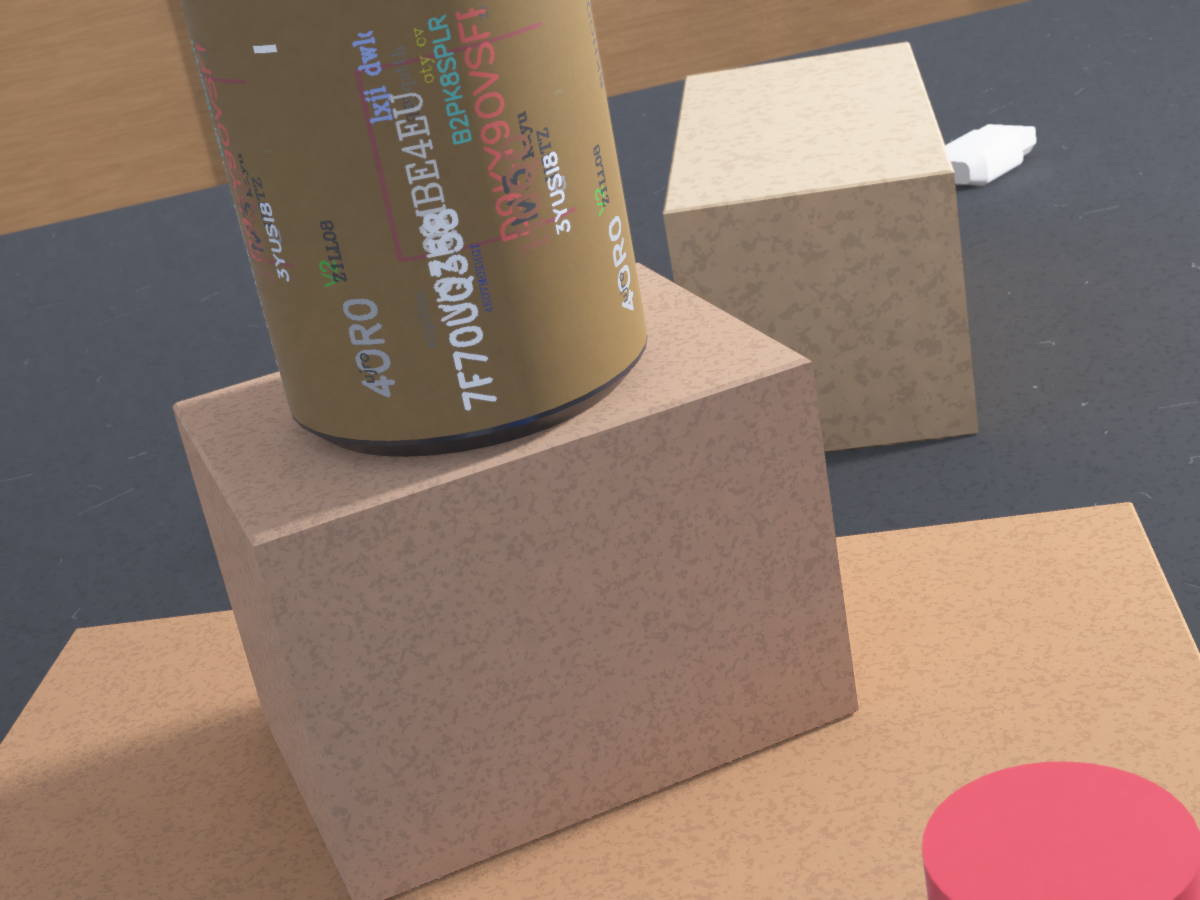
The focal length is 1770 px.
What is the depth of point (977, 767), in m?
0.316
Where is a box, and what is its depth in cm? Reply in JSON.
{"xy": [831, 235], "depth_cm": 51.9}
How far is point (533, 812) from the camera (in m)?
0.316
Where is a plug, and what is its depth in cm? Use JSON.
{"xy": [989, 153], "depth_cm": 75.8}
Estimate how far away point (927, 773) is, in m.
0.317
